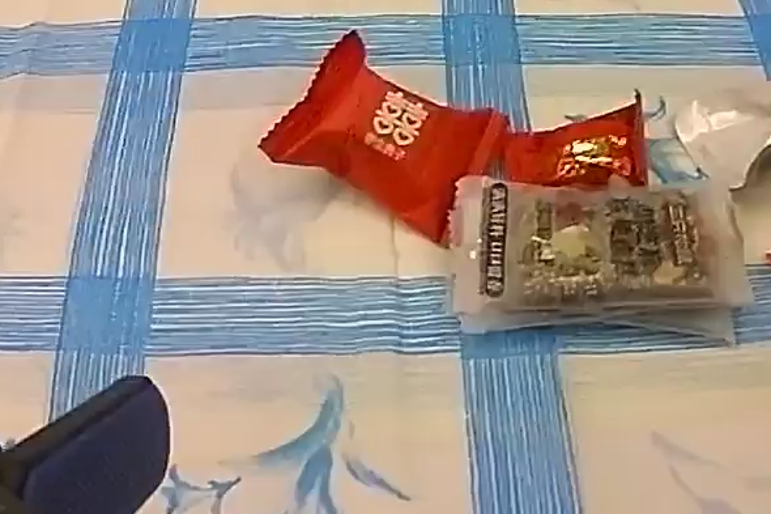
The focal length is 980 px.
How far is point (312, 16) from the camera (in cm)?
35.3
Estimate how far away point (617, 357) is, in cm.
27.3
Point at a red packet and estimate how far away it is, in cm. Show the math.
Position in the image: (400, 145)
Edges: (307, 92), (459, 177)
Apparent size = sqrt((459 - 307)^2 + (177 - 92)^2) = 174 px
Real size: about 5.3 cm
Distance = focal length * real size / apparent size = 980 * 5.3 / 174 = 29.9 cm
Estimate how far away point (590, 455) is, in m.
0.25
